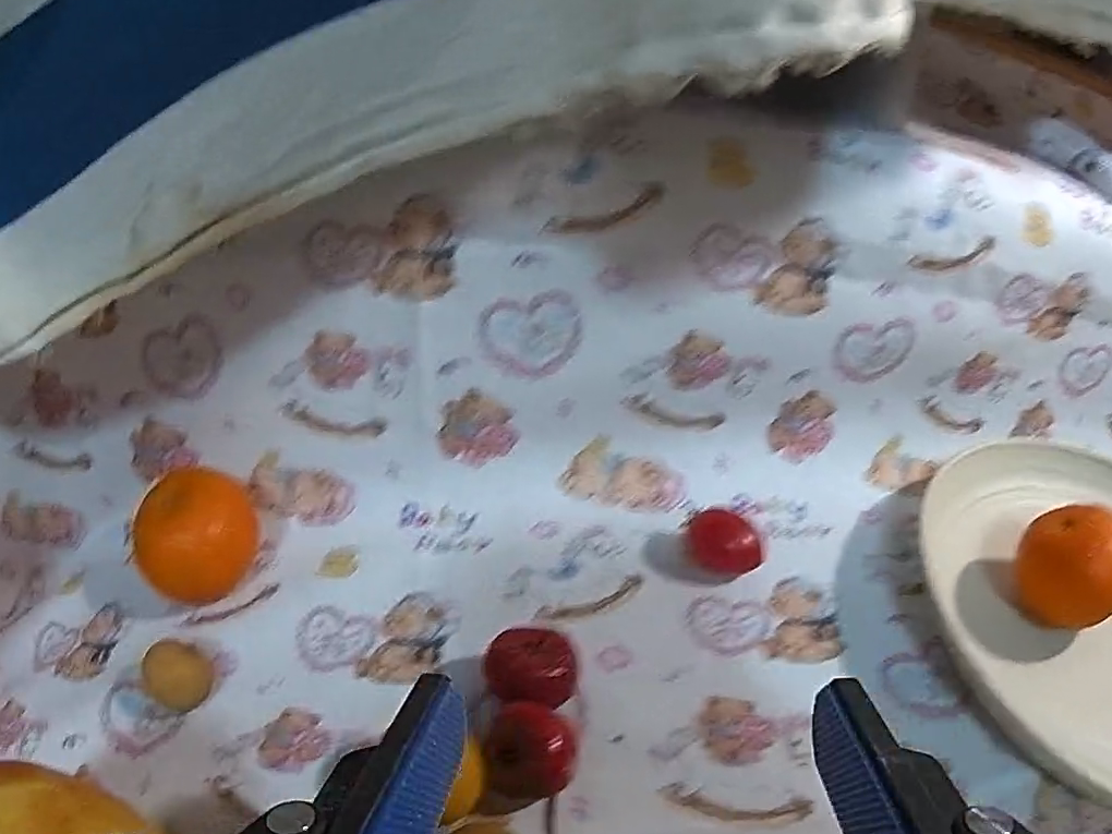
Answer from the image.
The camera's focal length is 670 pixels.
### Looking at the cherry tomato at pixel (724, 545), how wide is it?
about 25 mm

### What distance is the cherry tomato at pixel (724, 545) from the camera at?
about 228 mm

